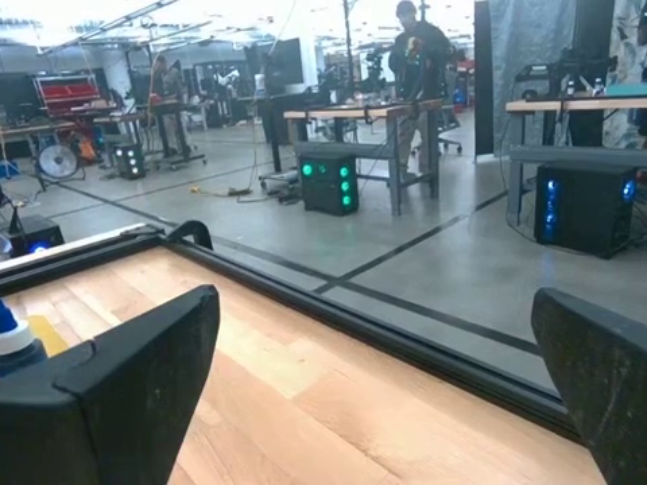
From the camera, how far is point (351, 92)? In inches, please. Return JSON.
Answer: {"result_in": 135.3}
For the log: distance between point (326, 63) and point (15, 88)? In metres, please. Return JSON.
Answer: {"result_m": 3.149}
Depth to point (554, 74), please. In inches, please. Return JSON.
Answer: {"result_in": 100.9}
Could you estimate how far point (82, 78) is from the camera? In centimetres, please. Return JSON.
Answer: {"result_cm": 468.1}
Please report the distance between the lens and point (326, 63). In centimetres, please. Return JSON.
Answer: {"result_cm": 421.5}
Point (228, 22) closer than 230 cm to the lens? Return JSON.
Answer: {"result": false}
